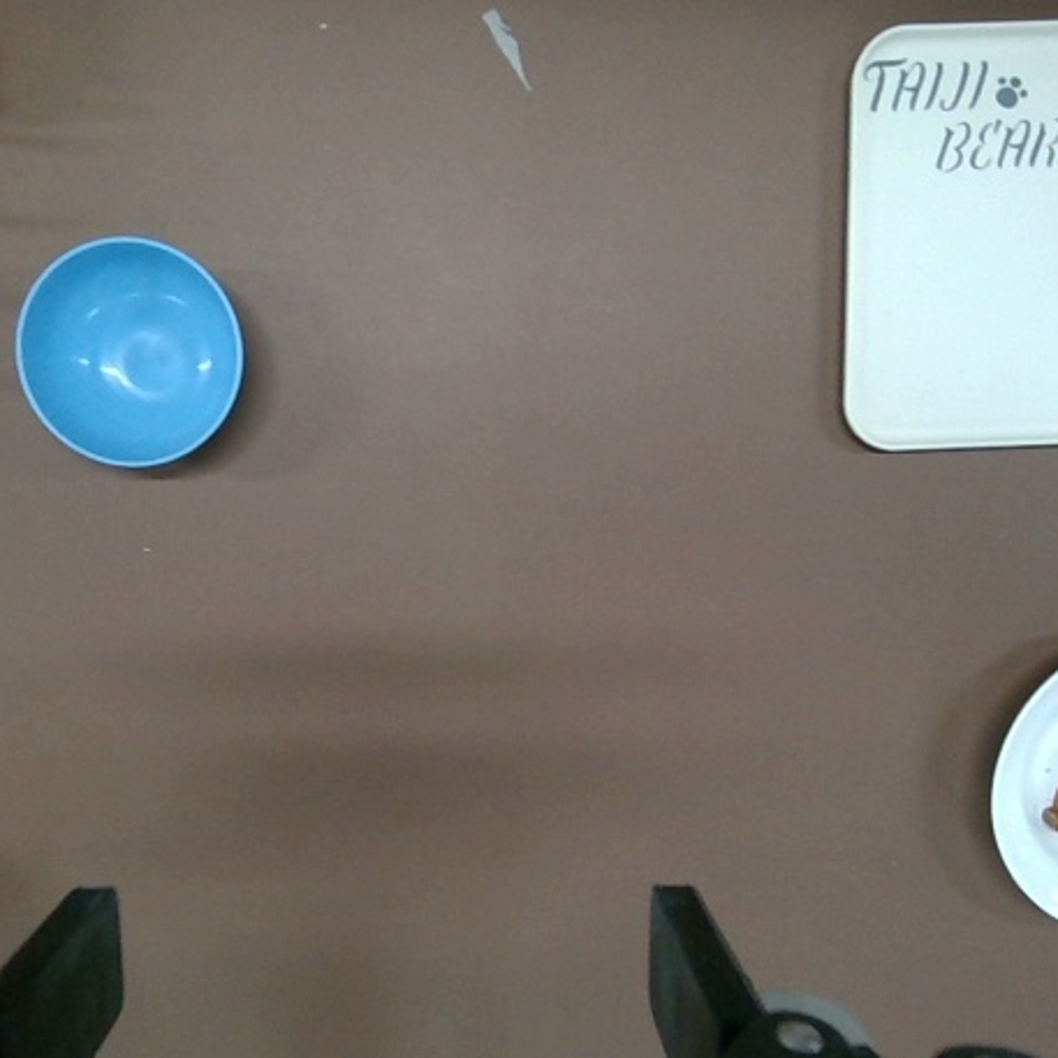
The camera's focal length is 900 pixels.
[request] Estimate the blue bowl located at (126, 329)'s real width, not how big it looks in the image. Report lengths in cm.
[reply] 13.2 centimeters, roughly.
